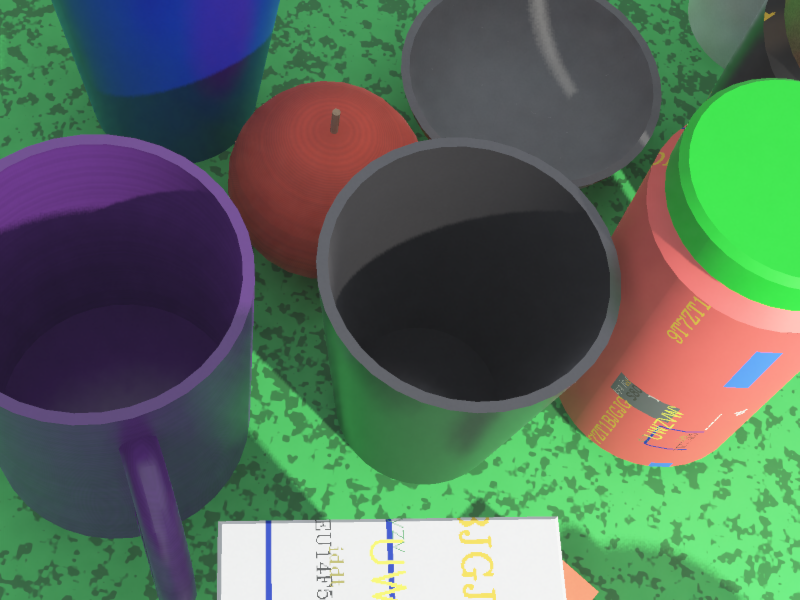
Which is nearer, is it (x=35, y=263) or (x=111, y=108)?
(x=35, y=263)

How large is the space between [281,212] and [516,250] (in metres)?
0.07

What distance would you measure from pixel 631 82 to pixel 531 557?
0.26m

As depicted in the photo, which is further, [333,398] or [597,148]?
[597,148]

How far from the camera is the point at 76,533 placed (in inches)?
15.07

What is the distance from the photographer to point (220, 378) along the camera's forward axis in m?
0.31

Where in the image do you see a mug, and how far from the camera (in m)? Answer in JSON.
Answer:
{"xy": [118, 333], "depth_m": 0.409}

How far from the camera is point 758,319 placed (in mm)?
312

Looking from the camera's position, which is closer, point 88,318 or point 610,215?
point 88,318

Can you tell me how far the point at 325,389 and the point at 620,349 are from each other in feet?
0.34

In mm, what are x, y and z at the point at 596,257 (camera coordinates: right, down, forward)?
(53, -12, 340)

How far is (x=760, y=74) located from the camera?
0.37 metres

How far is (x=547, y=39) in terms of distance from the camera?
0.47m

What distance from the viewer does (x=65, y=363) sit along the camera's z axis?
0.40m

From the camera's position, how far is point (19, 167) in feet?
1.06

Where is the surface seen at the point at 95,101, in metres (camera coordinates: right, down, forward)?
(-0.103, -0.067, 0.422)

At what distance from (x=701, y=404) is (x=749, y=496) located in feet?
0.24

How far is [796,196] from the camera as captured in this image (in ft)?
1.01
